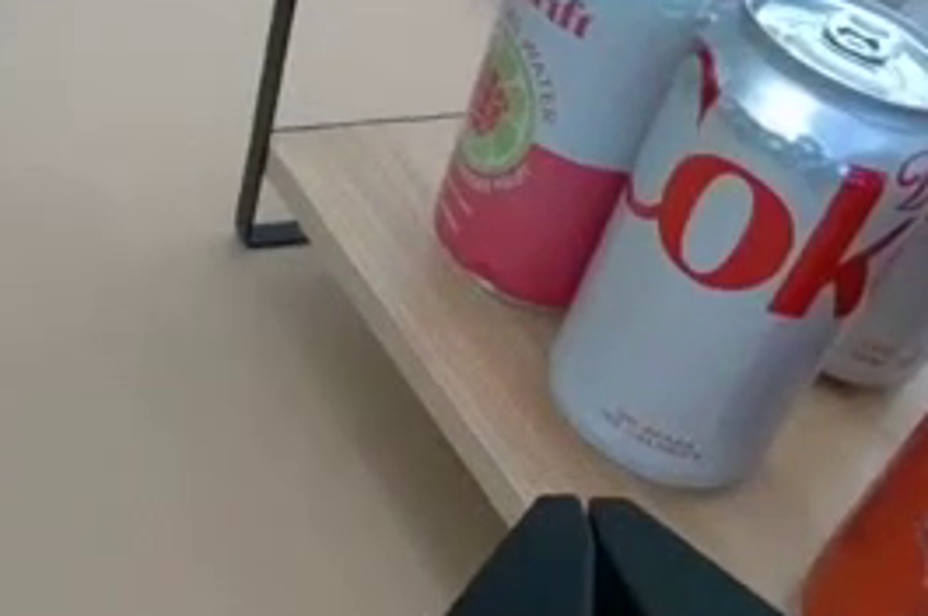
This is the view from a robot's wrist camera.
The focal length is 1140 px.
[request] More than 0.032 metres wide: is that true of the silver-topped can located at (796, 152)? (Y/N)
[reply] Y.
[request] Measure longest side of the silver-topped can located at (796, 152). Give it in m.
[reply] 0.127 metres.
[request] Work out how far the silver-topped can located at (796, 152) is from the camera's viewpoint. Give it in m.
[reply] 0.237 metres.
